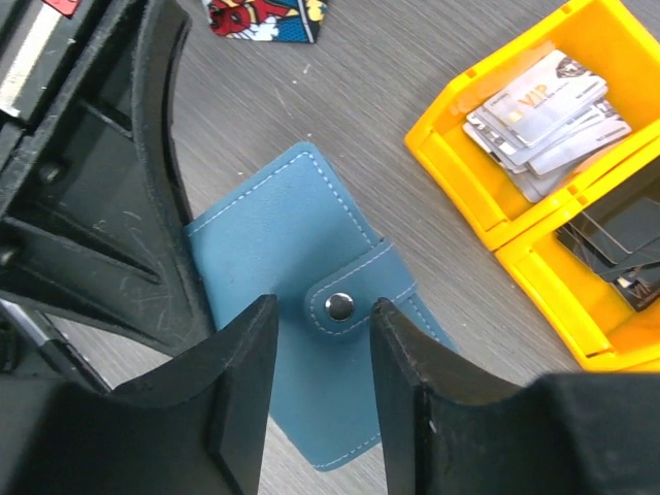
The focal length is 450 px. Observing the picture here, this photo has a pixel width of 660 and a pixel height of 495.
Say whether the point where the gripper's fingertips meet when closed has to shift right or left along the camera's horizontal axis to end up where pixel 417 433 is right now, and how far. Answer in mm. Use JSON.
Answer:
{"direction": "right", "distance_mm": 17}

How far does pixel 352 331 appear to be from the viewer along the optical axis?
15.4 cm

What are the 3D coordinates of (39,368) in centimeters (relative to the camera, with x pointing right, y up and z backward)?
(-25.3, -10.6, -38.3)

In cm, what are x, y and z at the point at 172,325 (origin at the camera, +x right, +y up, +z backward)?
(-5.6, -2.8, -15.7)

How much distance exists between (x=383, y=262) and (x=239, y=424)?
0.259 ft

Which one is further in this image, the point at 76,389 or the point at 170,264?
the point at 170,264

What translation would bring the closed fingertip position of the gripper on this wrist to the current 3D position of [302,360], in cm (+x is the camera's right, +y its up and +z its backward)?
(-0.7, -2.0, -1.0)

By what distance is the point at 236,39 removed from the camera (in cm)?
43.4

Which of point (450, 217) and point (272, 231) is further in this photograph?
point (450, 217)

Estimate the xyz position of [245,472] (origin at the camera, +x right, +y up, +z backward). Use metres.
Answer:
(-0.018, -0.048, -0.094)

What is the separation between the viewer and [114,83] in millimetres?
125

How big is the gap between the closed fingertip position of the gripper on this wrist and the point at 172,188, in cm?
6.4

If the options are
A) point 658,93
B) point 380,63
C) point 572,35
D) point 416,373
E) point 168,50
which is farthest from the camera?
point 380,63

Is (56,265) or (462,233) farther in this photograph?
(462,233)

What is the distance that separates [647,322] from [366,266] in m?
0.298

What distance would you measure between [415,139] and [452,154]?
0.108ft

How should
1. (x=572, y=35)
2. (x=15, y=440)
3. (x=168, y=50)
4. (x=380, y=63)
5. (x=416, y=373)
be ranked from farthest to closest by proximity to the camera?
(x=380, y=63) > (x=572, y=35) > (x=168, y=50) > (x=416, y=373) > (x=15, y=440)

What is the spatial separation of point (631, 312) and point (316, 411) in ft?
1.063

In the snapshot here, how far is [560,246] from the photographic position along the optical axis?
0.376 metres

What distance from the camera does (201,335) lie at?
6.30 inches

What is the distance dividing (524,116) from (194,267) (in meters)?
0.320

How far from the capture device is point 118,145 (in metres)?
0.133

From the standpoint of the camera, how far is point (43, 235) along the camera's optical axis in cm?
13.1

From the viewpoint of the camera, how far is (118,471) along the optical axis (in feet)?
0.149

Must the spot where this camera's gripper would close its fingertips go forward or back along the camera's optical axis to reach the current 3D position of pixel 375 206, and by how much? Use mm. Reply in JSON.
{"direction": "forward", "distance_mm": 248}

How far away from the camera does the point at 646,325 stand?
0.332 m

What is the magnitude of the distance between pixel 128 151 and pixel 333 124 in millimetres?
299
